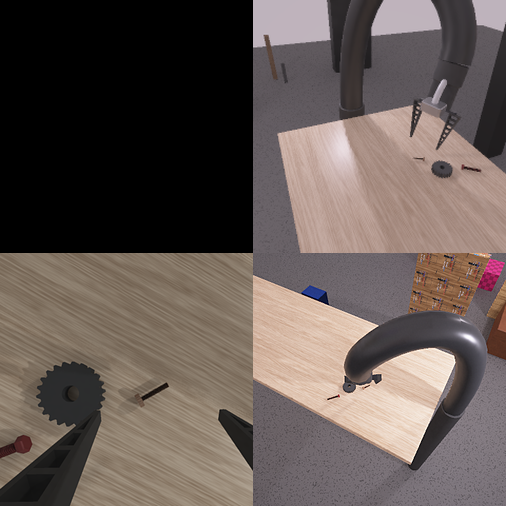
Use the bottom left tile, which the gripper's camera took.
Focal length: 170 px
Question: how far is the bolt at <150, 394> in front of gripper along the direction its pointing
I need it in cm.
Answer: 4.3cm

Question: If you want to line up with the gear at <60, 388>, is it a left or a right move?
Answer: left

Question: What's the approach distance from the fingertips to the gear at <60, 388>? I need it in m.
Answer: 0.035m

